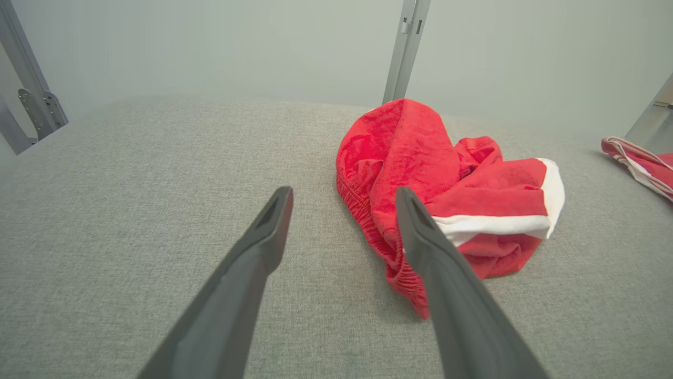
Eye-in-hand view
> What's the distance to point (342, 155) from the camera position?
Approx. 25.4 centimetres.
> Depth reading at point (317, 71)?
Approx. 74.3 centimetres.
> How far into the scene is point (119, 134), counting from the camera?
Approx. 31.3 centimetres.
> please estimate depth for point (483, 30)
Approx. 72.2 centimetres.
> How much farther from the camera is point (138, 152) than point (237, 201)?
Approx. 4.5 centimetres.
> What's the distance from my viewpoint to point (581, 353)?
Approx. 17.5 centimetres.
